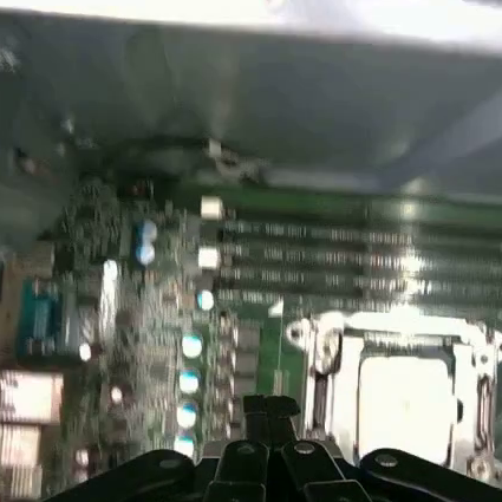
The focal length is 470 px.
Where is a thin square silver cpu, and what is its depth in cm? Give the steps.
Pixel: (402, 393)
Edges: (357, 404), (456, 411)
Size in the image = √((456 − 357)² + (411 − 404)²) = 99 px
True size ≈ 4.3 cm
Distance from the camera = focal length × true size ÷ size in the image = 470 × 4.3 ÷ 99 = 20.4 cm
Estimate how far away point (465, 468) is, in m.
0.20
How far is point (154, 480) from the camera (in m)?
0.10
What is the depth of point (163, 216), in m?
0.21
